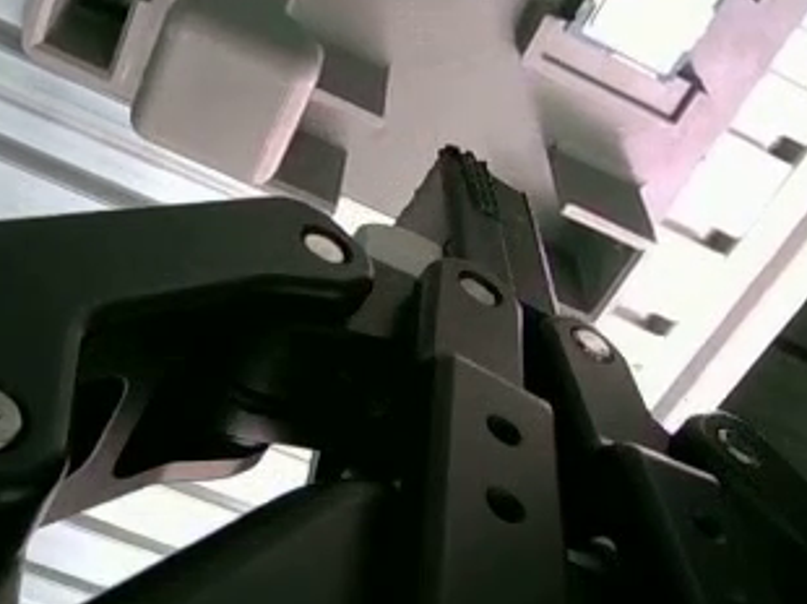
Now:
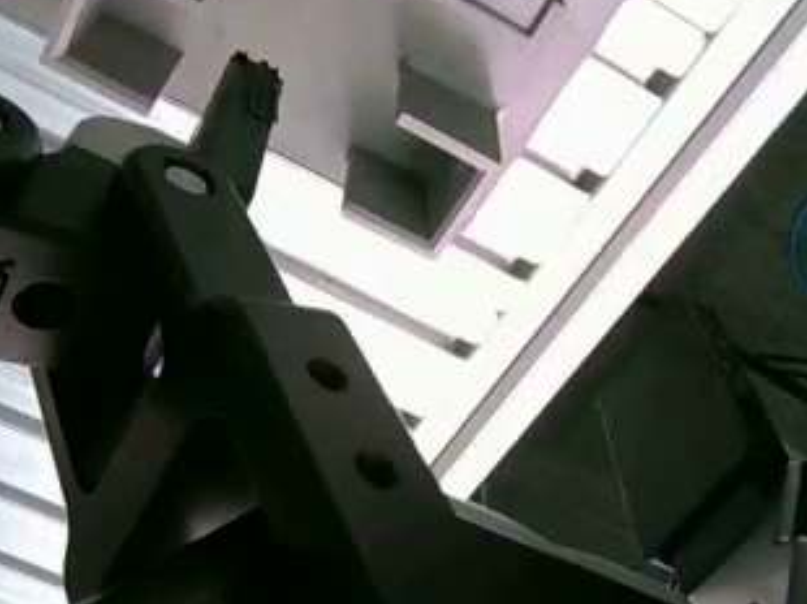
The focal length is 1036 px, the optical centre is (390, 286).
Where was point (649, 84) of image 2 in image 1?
[777, 151]
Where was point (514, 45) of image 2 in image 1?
[658, 130]
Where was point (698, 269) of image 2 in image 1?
hidden
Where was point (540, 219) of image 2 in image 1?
[676, 280]
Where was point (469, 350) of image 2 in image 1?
hidden
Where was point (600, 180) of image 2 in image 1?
[732, 242]
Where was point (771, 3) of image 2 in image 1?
out of view
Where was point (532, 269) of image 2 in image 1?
[669, 325]
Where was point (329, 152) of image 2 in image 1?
hidden
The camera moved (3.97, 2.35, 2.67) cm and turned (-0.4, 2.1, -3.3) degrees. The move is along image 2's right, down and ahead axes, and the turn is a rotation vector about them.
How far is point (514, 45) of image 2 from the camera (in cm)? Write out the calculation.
In image 1: (658, 130)
Lens distortion: small
Corrected for the turn = (658, 130) rotated by (0.4, -2.1, 3.3) degrees = (627, 139)
Disparity in x = 627 - 514 = 113 px
Pixels from centre = 627 - 390 = 237 px
Depth = (focal length × move right - pixels from centre × move ahead) / disparity = (1036 × 3.97 - 237 × 2.67) / 113 = (4112.92 - 632.79) / 113 = 3480.13 / 113 = 30.8 cm
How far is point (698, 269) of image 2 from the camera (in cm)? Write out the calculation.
In image 1: hidden, so can't triangulate
Depth ≈ 135.8 cm
